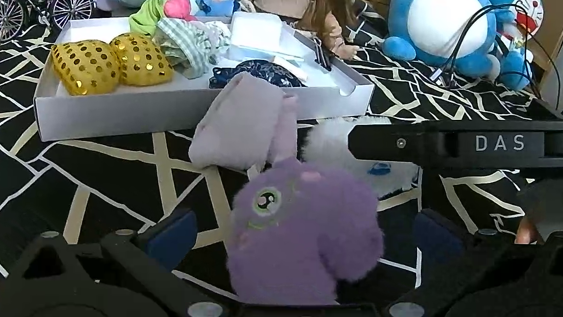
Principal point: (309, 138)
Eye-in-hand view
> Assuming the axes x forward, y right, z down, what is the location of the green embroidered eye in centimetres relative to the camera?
(15.7, -1.9, 3.4)
